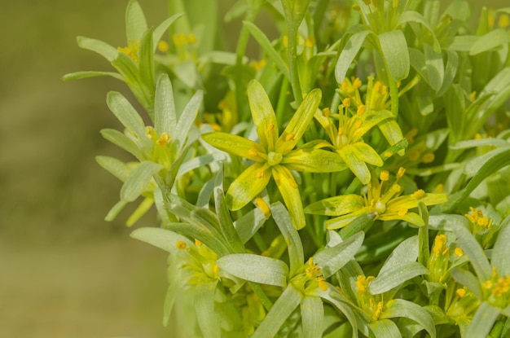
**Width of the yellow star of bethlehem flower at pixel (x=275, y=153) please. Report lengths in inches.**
1.0 in

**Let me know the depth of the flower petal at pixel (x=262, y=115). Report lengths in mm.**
163 mm

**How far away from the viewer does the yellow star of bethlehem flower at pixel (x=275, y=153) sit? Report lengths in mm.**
162 mm

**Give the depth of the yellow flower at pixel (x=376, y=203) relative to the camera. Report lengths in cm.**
16.5 cm

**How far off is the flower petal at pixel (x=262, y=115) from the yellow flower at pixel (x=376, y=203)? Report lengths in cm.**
2.6 cm

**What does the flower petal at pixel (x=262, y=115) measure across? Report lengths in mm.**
4 mm

